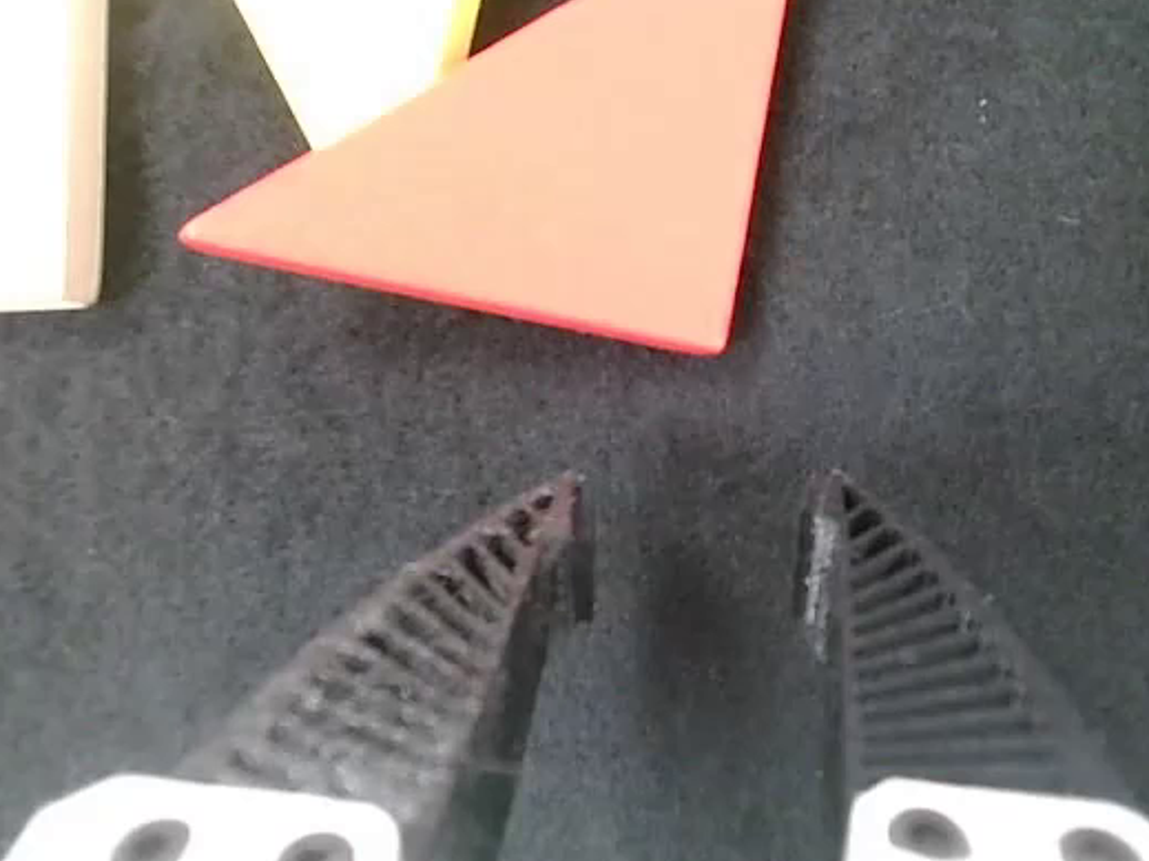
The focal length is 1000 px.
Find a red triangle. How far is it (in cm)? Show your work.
Position in the image: (567, 180)
Opposite edges: (489, 49), (662, 346)
Apparent size = sqrt((662 - 489)^2 + (346 - 49)^2) = 344 px
Actual size: about 4.5 cm
Distance from the camera = focal length * actual size / apparent size = 1000 * 4.5 / 344 = 13.1 cm
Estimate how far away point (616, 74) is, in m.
0.135
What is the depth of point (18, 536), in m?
0.146
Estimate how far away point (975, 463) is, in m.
0.138
